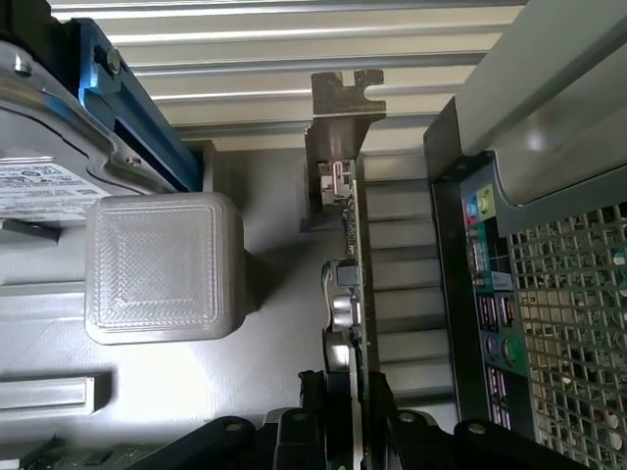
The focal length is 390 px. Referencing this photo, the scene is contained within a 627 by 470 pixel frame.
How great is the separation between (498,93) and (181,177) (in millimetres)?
128

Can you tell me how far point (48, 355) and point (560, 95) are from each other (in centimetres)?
25.1

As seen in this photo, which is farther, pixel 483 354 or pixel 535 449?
pixel 483 354

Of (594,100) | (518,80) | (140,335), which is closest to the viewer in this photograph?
(140,335)

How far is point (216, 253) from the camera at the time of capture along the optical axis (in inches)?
2.80

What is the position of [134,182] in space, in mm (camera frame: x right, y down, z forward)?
(-65, -21, 140)

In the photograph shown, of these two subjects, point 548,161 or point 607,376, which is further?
point 548,161

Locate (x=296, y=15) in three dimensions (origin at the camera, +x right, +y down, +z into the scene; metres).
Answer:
(-0.010, -0.143, 0.243)

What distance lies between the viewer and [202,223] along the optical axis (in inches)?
2.82

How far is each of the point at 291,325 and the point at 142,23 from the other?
20.7 cm

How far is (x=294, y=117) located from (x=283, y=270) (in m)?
0.093

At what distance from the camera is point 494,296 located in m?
0.182

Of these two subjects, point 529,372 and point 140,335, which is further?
point 529,372

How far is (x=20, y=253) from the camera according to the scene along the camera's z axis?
0.666 feet

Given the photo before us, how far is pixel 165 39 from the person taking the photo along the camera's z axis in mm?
238

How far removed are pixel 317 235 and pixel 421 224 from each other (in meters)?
0.061

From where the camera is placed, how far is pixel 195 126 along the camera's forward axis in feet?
0.756

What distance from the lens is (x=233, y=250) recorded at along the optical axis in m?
0.074

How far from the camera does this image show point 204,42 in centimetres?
23.8

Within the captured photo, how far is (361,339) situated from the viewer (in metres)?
0.127

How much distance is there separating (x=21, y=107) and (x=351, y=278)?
10.2 cm

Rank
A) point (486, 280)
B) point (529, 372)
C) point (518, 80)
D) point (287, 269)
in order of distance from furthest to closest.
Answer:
point (287, 269), point (486, 280), point (529, 372), point (518, 80)

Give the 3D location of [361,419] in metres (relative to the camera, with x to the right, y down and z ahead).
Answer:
(0.015, 0.054, 0.116)
